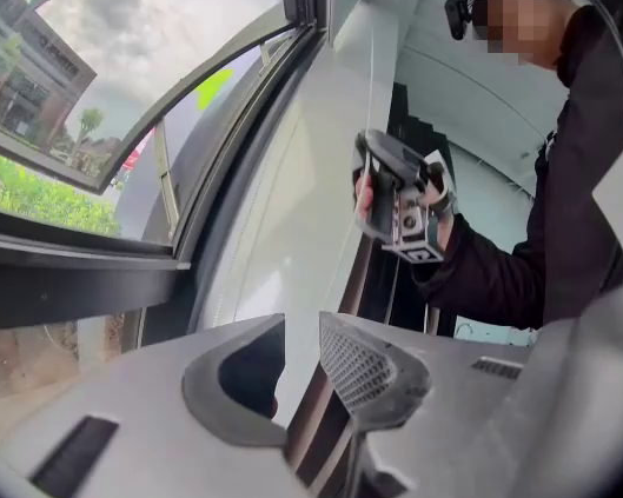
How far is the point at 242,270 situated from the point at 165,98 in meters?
0.479

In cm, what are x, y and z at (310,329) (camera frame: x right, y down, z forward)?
(-0.1, 14.2, 30.4)

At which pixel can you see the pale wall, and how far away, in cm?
(286,238), 32.0 cm

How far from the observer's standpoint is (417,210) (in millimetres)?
198

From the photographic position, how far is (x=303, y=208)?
324mm

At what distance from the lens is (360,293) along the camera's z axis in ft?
1.216

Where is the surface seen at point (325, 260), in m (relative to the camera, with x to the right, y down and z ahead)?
(0.025, 0.021, 0.318)

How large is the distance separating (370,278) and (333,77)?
20.67 inches

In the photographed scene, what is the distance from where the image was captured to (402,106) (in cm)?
41.7

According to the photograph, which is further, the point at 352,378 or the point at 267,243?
the point at 267,243

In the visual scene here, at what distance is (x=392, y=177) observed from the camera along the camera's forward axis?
0.219 m

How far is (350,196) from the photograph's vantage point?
12.87 inches

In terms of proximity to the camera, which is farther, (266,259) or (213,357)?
(266,259)

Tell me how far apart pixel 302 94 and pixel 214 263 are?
0.440 meters

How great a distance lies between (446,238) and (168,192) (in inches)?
18.73

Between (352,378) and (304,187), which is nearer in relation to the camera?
(352,378)

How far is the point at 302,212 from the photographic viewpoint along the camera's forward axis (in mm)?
323

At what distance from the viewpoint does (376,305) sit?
38.0 cm
